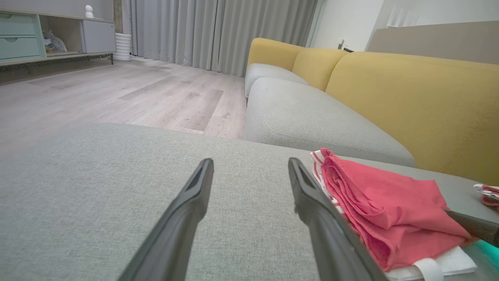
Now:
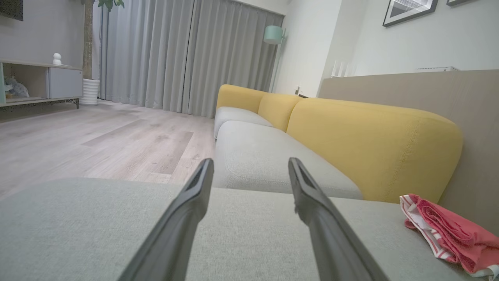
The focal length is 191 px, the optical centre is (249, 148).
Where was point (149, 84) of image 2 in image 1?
[178, 39]
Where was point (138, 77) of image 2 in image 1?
[167, 31]
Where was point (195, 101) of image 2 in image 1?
[225, 57]
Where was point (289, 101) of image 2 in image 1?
[331, 56]
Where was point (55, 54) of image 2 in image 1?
[87, 6]
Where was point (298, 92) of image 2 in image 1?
[341, 46]
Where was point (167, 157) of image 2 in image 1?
[198, 114]
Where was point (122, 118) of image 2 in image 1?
[154, 75]
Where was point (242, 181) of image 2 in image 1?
[282, 139]
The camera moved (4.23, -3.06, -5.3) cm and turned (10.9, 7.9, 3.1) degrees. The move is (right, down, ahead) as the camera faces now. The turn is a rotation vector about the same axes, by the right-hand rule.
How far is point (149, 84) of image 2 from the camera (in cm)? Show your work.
Match in image 1: (178, 39)
Lens distortion: small
Corrected for the turn = (178, 39) rotated by (-10.9, -7.9, -3.1) degrees = (149, 82)
Parallax in y = 82 - 84 = -2 px, too small to triangulate
Depth by eye ≈ 332.0 cm
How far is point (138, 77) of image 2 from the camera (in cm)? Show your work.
Match in image 1: (167, 31)
Lens distortion: small
Corrected for the turn = (167, 31) rotated by (-10.9, -7.9, -3.1) degrees = (138, 75)
Parallax in y = 75 - 77 = -2 px, too small to triangulate
Depth by eye ≈ 325.9 cm
